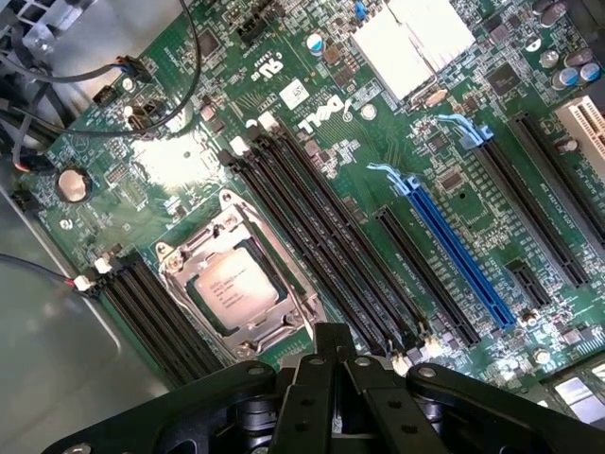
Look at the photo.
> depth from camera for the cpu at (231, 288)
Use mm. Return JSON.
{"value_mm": 222}
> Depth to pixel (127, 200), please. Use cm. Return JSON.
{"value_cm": 23.3}
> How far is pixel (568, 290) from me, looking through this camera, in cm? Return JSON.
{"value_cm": 19.6}
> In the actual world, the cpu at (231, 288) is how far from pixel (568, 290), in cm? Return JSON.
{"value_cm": 18.6}
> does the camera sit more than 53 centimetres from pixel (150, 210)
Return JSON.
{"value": false}
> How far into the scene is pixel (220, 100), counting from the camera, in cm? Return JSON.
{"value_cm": 21.0}
